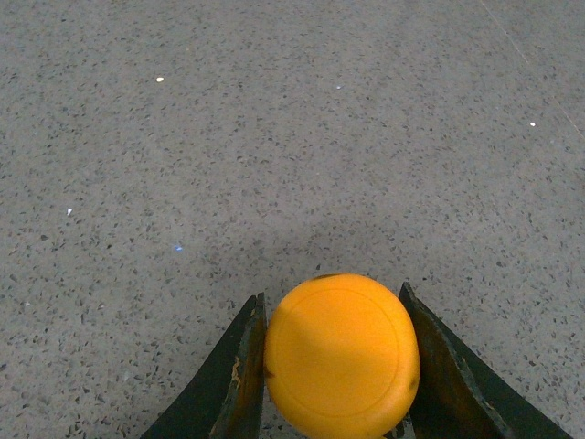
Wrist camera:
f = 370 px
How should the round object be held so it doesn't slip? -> Grip it firmly by opposite edges
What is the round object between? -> The two gripper fingers
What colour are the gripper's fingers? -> The gripper's fingers are black.
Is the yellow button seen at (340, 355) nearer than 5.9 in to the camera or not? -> Yes
